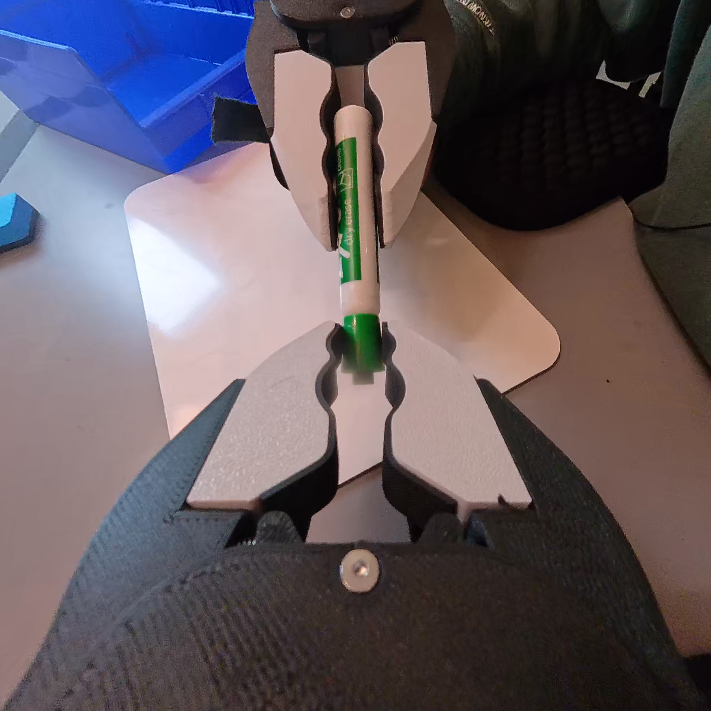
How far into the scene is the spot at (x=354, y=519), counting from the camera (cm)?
about 17 centimetres
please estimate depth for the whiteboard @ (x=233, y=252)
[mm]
about 257 millimetres
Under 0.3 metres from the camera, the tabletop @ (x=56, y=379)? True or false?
true
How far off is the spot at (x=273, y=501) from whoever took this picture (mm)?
about 65 millimetres
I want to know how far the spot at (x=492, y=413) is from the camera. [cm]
about 8 centimetres
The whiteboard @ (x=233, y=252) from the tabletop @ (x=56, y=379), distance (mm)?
about 146 millimetres
